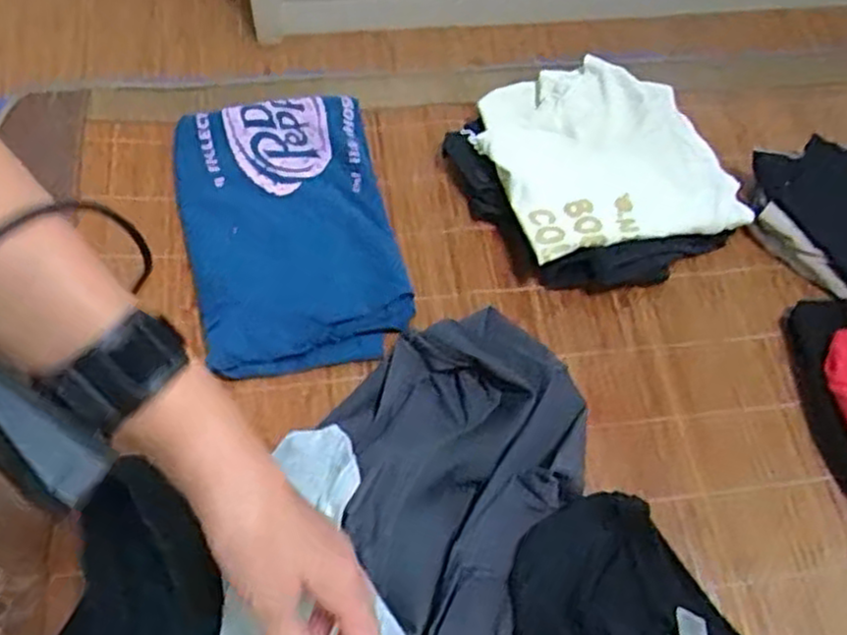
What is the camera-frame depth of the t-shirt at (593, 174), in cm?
73.8
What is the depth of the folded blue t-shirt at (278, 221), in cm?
70.8
